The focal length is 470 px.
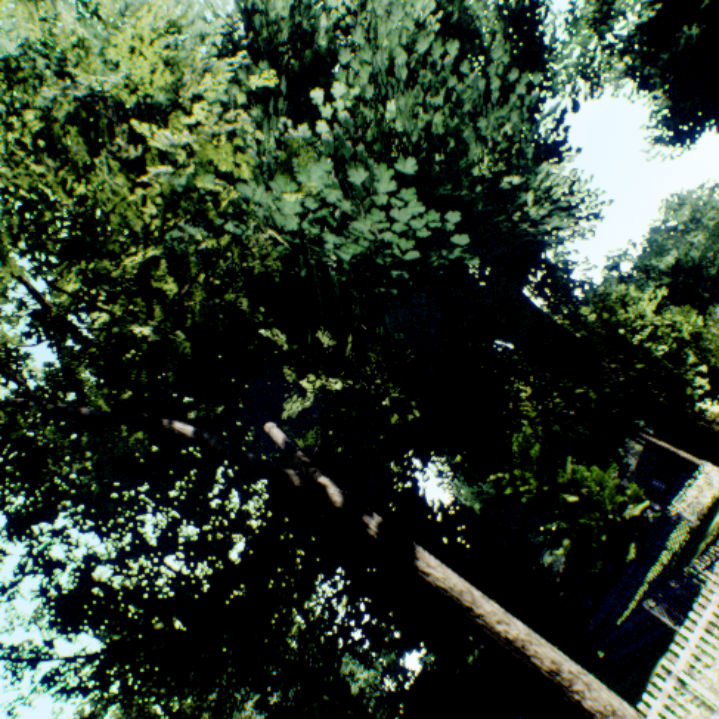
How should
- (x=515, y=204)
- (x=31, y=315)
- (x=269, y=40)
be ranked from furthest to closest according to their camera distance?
(x=269, y=40) > (x=515, y=204) > (x=31, y=315)

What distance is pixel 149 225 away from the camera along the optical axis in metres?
8.38

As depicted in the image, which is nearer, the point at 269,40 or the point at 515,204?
the point at 515,204

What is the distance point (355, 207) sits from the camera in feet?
45.1

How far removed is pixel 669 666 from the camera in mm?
9334

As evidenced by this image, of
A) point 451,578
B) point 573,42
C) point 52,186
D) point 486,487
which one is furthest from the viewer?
point 486,487

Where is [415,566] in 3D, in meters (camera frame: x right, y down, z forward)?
(0.92, 3.39, 7.72)

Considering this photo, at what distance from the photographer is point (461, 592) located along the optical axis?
7.32 m

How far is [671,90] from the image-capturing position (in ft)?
122

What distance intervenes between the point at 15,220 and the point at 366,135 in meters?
11.2

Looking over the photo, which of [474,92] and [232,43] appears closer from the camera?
[474,92]

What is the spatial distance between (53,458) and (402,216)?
994 centimetres

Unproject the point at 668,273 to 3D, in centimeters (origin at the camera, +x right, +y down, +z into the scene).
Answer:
(3880, -1072, 5948)

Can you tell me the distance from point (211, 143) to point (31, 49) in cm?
1020

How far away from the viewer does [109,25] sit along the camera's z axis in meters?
10.1

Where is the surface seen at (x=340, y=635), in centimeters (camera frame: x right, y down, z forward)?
(-71, 1037, 1766)

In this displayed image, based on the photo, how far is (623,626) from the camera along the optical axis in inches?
841

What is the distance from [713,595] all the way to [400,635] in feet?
62.6

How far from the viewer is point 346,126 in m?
14.0

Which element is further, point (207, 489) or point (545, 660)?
point (207, 489)

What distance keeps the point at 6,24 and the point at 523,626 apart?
20.2 metres

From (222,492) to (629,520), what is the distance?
145 ft

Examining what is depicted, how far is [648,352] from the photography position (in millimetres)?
15091
